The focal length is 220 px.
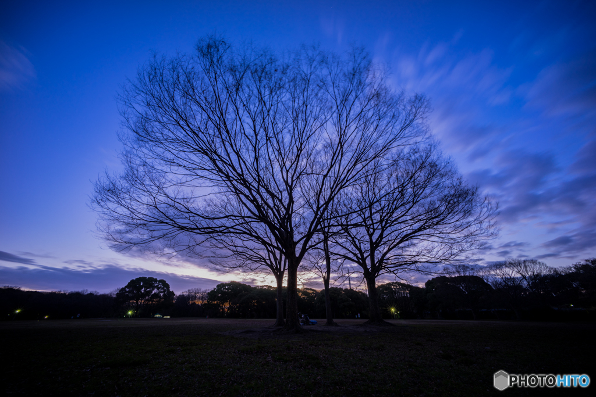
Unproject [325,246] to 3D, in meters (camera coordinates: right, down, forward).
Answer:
(1.65, 2.85, 13.16)

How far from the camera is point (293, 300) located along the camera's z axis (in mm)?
10422

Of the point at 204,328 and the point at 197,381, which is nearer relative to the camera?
the point at 197,381

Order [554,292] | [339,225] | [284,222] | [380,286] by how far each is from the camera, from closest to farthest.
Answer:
[339,225]
[284,222]
[554,292]
[380,286]

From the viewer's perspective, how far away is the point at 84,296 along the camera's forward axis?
130 ft

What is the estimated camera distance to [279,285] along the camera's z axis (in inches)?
647

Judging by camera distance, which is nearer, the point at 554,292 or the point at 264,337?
the point at 264,337

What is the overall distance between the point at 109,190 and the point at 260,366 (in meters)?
7.97

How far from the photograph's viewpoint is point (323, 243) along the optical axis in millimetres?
13062

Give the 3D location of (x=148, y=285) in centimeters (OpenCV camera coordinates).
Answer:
(-2975, 1722, 4372)

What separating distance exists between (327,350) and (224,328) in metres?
10.8

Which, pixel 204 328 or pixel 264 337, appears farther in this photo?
pixel 204 328

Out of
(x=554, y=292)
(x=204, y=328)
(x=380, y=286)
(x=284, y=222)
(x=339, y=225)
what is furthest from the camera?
(x=380, y=286)

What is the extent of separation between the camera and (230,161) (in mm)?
9445

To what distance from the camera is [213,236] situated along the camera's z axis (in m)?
10.0

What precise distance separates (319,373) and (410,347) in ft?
14.4

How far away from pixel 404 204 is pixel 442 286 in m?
31.8

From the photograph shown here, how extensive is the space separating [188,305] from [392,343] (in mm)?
50814

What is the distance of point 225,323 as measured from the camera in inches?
806

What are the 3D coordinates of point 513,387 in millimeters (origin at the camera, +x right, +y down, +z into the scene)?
(3787, 3332, 3867)

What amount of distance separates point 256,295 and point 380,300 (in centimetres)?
2338

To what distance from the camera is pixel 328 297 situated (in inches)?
682

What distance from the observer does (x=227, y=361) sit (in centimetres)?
521
